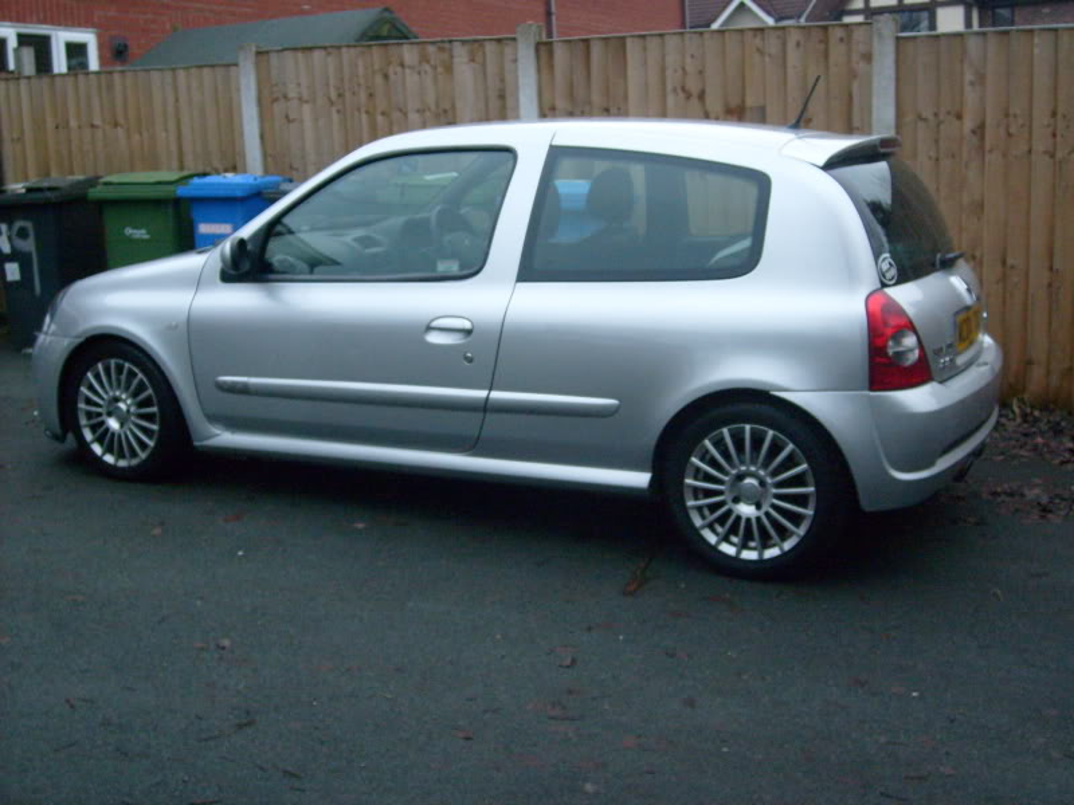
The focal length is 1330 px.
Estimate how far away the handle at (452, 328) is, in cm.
433.2
